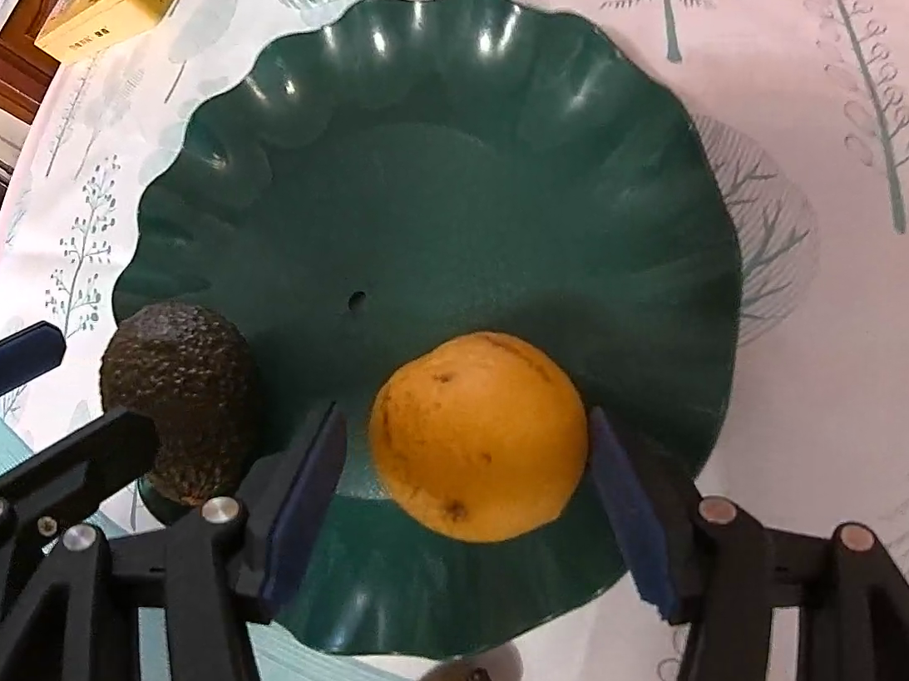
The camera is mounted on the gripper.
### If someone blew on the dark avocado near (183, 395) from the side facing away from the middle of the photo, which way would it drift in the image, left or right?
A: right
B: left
A

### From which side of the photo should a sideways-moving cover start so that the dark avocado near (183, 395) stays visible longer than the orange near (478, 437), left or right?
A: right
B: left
A

